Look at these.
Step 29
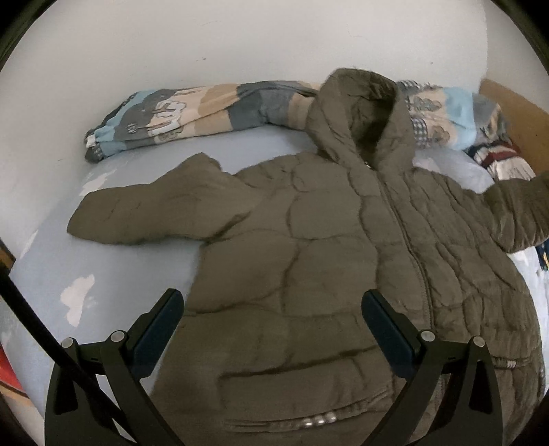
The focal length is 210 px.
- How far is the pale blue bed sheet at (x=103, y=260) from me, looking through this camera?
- roughly 27.1 centimeters
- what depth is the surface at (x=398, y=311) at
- roughly 17.2 centimeters
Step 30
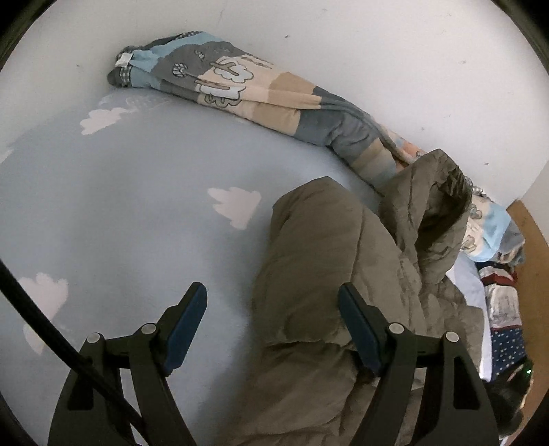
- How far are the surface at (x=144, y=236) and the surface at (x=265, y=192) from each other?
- roughly 19.7 centimeters
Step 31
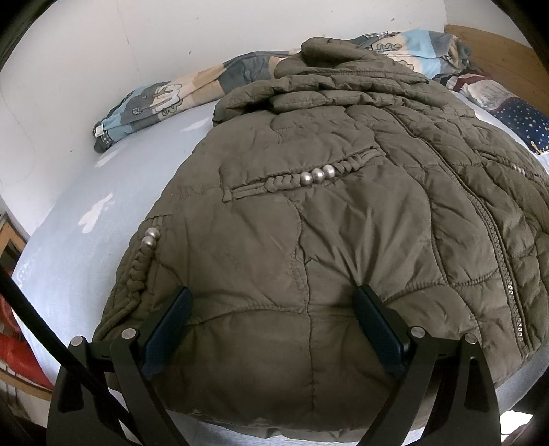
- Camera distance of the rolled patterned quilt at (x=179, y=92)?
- roughly 59.5 centimeters
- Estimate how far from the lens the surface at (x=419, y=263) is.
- roughly 9.2 centimeters
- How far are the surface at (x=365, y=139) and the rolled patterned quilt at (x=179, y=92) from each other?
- roughly 73.0 centimeters
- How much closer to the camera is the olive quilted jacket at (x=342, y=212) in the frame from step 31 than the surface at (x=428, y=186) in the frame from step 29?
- 20.7 centimeters
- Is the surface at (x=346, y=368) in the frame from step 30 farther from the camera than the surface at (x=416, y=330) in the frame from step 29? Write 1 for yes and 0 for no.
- 1
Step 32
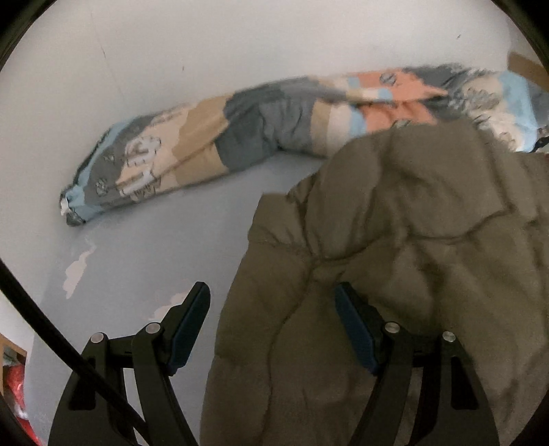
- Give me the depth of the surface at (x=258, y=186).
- roughly 37.3 centimeters
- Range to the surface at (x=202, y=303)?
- roughly 9.9 centimeters
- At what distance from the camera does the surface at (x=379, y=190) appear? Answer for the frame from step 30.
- roughly 49.0 centimeters
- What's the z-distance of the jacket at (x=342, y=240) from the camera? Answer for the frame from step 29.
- roughly 24.2 centimeters
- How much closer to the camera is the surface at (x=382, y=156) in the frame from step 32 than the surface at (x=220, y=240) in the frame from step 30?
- 10.4 centimeters
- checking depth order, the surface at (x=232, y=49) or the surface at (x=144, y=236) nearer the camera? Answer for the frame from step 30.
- the surface at (x=144, y=236)
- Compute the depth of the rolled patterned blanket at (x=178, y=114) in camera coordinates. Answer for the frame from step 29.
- roughly 55.7 centimeters
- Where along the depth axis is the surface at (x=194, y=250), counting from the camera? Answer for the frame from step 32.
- roughly 29.9 centimeters
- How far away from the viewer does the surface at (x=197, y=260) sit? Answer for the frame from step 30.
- roughly 22.5 centimeters
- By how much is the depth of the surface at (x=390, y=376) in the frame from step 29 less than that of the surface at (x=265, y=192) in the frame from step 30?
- 20.6 centimeters
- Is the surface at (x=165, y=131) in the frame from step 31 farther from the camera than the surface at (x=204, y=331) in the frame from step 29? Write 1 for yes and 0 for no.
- 1
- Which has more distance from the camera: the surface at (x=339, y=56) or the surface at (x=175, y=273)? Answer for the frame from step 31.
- the surface at (x=339, y=56)
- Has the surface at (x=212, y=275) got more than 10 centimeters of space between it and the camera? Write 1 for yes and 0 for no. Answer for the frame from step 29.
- 1
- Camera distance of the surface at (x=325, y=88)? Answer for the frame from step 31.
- roughly 24.7 centimeters
